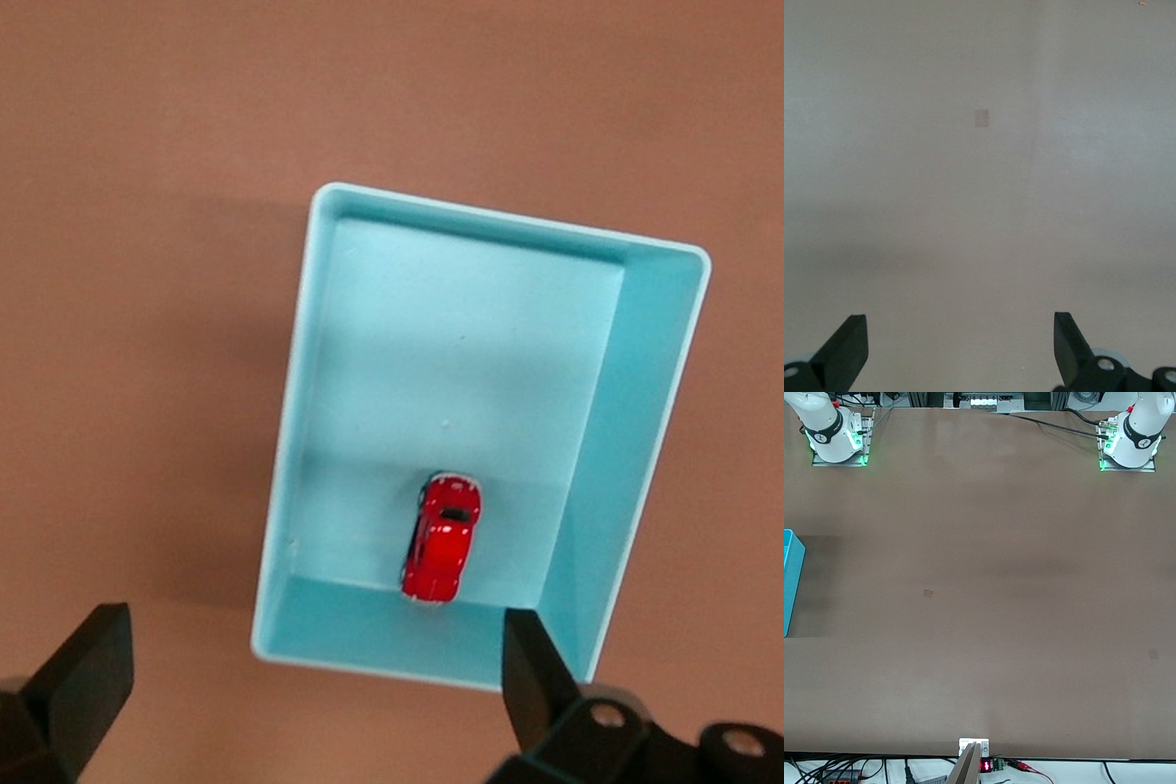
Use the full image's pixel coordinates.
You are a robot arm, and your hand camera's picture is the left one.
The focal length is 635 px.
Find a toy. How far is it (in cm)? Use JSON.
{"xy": [441, 537], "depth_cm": 47.8}
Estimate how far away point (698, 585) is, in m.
0.529
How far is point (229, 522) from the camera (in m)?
0.515
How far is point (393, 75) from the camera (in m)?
0.441
